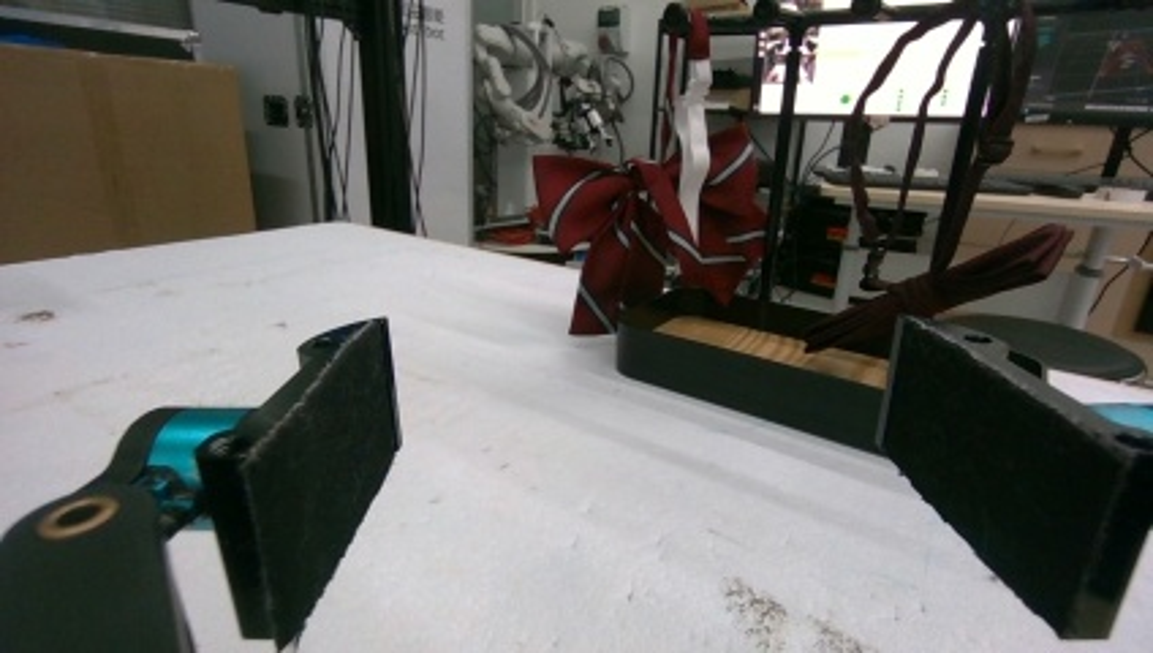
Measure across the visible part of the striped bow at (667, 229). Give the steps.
Real size ≈ 13.0 cm
Endpoints: (557, 246), (764, 215)
Apparent size = √((764 - 557)² + (246 - 215)²) = 209 px
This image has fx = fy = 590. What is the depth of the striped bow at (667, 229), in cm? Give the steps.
Distance from the camera = focal length · real size / apparent size = 590 · 13.0 / 209 = 36.7 cm
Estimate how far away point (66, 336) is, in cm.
35.1
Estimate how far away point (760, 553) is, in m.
0.194
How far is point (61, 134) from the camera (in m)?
1.475
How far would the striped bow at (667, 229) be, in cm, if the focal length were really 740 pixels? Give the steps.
Distance from the camera = focal length · real size / apparent size = 740 · 13.0 / 209 = 46.0 cm
